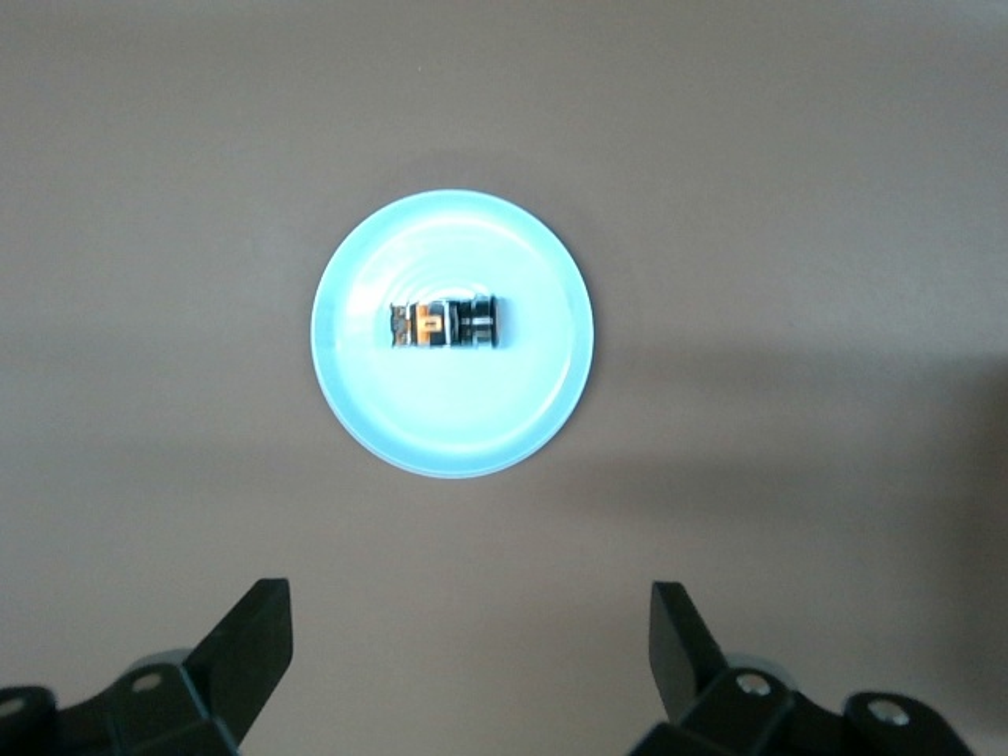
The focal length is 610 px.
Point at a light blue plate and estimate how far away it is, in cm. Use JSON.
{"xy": [443, 413], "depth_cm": 41.3}
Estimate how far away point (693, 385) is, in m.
0.404
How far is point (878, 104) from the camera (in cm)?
37.8
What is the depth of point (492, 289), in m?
0.402
